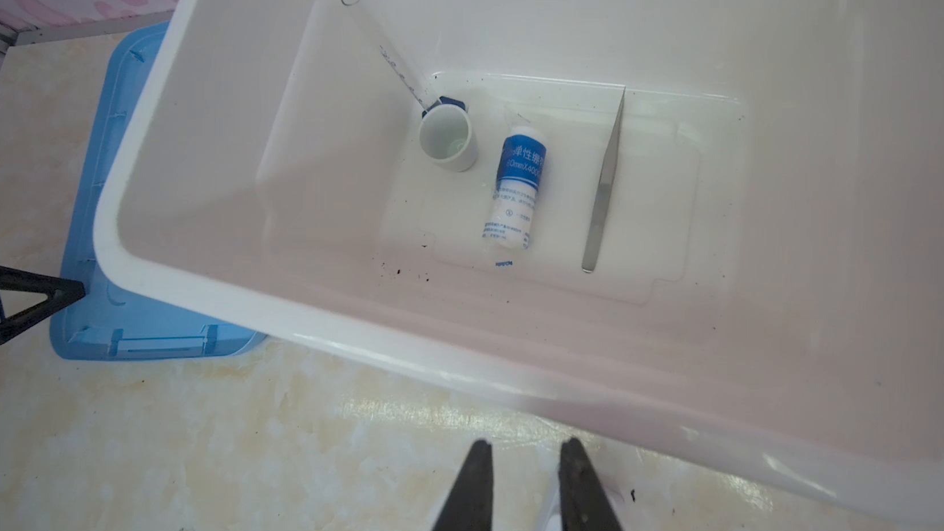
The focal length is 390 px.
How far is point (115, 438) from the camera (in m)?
0.348
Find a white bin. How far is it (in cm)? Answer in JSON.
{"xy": [802, 331], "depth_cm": 17.5}
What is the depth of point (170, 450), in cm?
33.4
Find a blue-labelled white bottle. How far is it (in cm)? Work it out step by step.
Location: (523, 147)
Edges: (504, 247), (531, 127)
Size in pixels = sqrt((531 - 504)**2 + (247 - 127)**2) = 123 px
Actual size ~ 8.8 cm
Depth = focal length * actual size / size in pixels = 390 * 8.8 / 123 = 27.9 cm
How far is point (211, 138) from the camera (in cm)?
19.7
